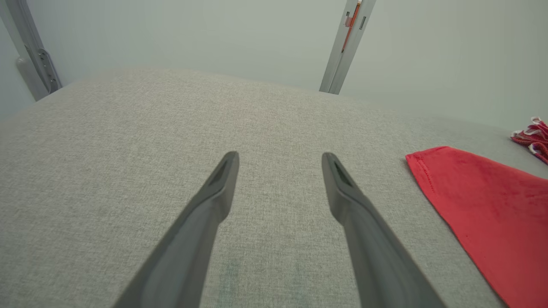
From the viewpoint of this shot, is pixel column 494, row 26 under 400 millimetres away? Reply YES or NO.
NO
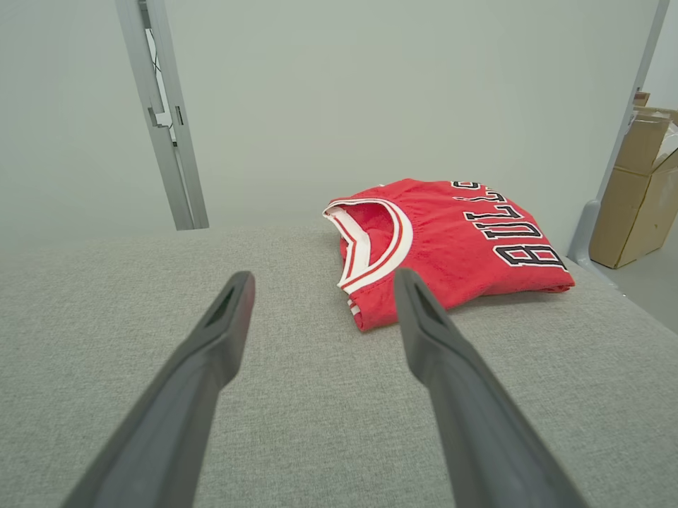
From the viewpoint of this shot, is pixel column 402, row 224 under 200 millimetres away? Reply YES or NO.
NO
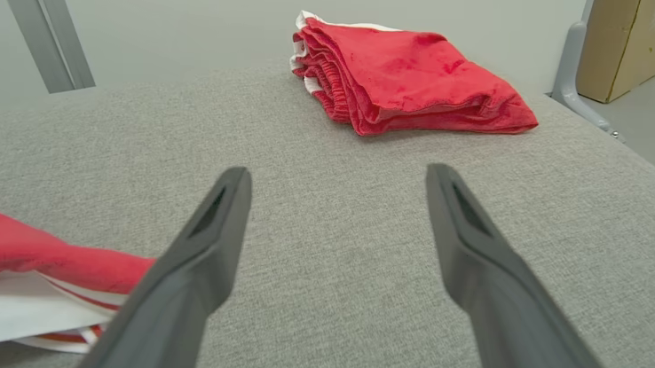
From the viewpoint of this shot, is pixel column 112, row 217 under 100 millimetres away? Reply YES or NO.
NO
